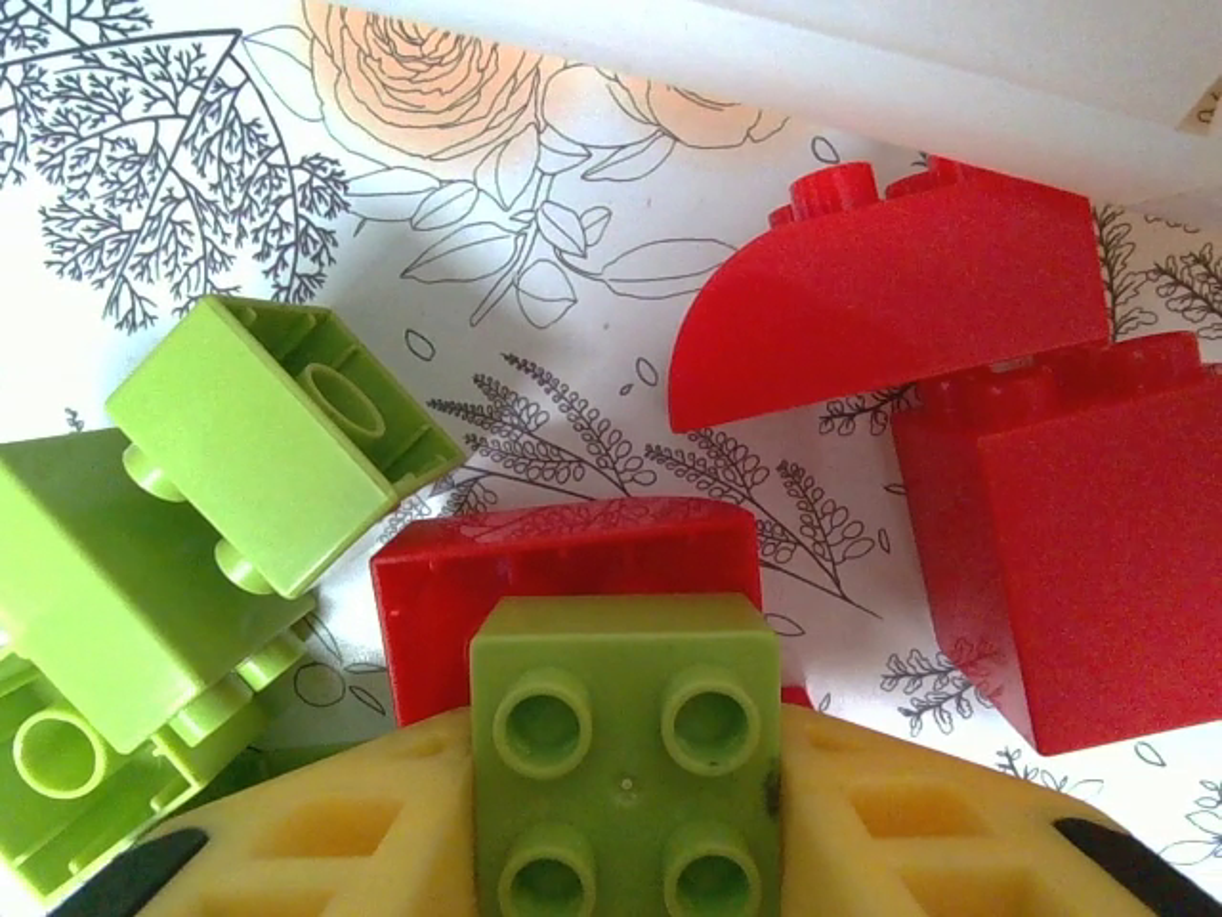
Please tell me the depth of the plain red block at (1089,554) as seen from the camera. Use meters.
0.080 m
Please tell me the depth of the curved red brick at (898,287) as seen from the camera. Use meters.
0.078 m
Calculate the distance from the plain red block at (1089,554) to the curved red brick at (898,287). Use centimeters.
3.6 cm
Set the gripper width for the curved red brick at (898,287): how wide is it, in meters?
0.025 m
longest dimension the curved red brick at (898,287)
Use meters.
0.043 m
